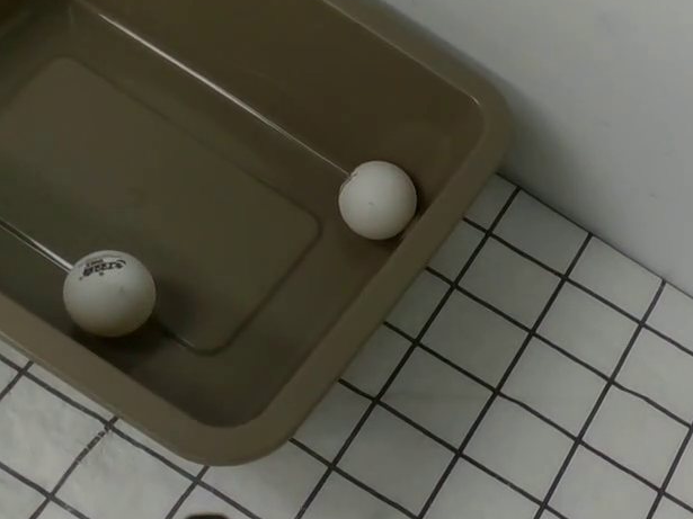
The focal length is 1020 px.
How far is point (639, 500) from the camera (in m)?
0.507
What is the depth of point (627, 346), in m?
0.545
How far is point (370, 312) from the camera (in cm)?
42.3
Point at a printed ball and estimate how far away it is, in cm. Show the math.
Pixel: (108, 293)
Opposite edges: (62, 293), (156, 293)
Apparent size = 156 − 62 = 94 px
Actual size ≈ 4.1 cm
Depth = focal length × actual size ÷ apparent size = 1020 × 4.1 ÷ 94 = 44.5 cm
